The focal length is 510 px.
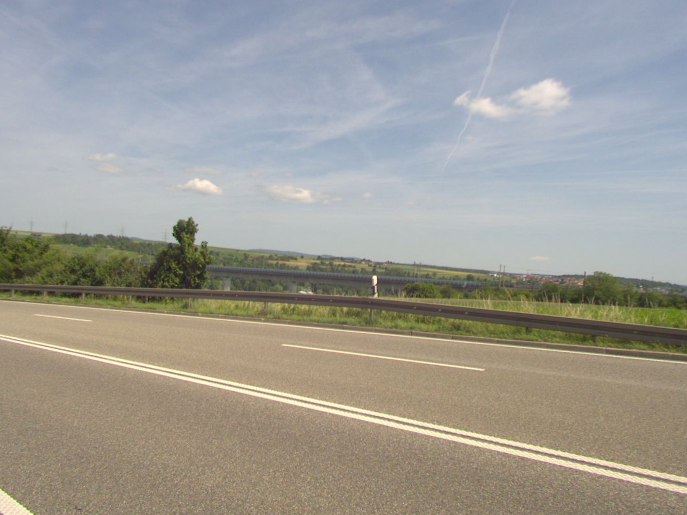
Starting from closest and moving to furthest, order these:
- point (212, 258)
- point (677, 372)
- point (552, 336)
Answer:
point (677, 372), point (552, 336), point (212, 258)

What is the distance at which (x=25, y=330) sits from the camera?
13.1 m

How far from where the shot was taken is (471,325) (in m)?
12.2

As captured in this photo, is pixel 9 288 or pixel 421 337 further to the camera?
pixel 9 288

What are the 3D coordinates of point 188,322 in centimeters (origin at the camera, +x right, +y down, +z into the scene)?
(-485, 198, 1572)

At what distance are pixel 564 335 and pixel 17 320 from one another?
16.2 metres

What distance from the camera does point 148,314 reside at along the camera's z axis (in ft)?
61.0

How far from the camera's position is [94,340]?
1106 centimetres

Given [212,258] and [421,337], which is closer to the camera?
[421,337]

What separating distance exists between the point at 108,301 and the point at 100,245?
16.7 feet

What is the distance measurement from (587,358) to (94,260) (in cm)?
2721

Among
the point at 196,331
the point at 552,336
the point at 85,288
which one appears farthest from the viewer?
the point at 85,288

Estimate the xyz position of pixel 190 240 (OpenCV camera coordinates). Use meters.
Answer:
(-6.96, -0.77, 22.86)

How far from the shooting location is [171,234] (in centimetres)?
2320

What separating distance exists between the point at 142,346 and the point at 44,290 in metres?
18.9

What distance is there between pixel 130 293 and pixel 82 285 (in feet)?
28.0

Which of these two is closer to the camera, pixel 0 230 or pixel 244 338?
pixel 244 338

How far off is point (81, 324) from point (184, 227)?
8.93m

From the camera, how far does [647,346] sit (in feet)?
32.3

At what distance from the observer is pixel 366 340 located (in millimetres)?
11526

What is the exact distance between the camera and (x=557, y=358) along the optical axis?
30.4 feet

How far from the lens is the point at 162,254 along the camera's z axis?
23861 millimetres

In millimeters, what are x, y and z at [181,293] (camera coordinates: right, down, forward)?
(-5988, 1297, 18534)
